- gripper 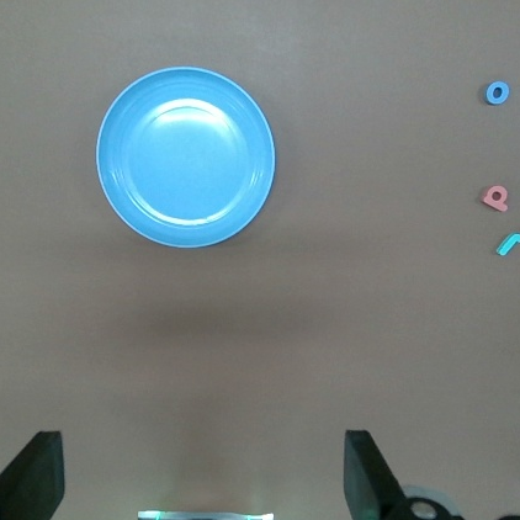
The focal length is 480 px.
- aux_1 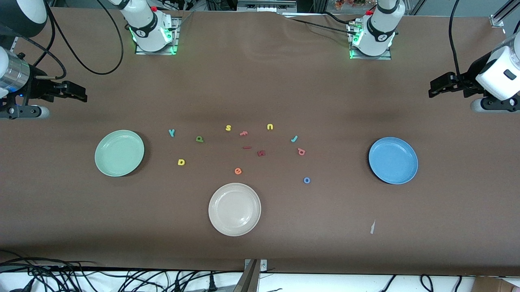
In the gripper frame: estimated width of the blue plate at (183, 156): 19.8 centimetres
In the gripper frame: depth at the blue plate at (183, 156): 54.4 centimetres
